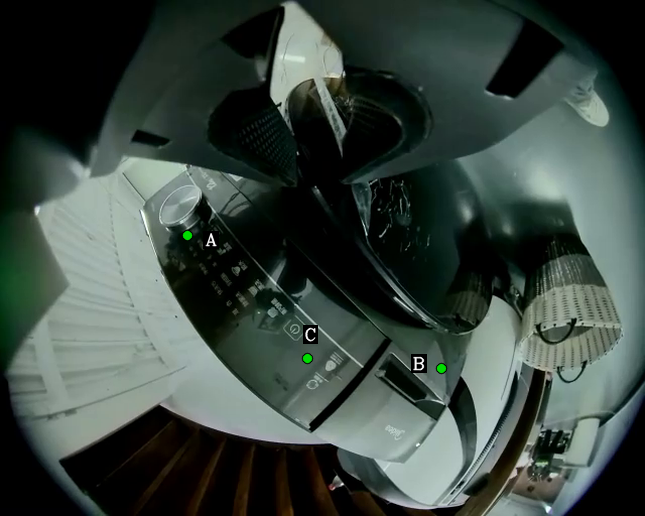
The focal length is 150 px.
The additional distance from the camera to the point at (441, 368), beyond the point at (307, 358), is 3 centimeters.
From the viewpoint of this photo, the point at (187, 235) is 14 centimeters away.
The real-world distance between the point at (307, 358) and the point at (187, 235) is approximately 19 centimeters.
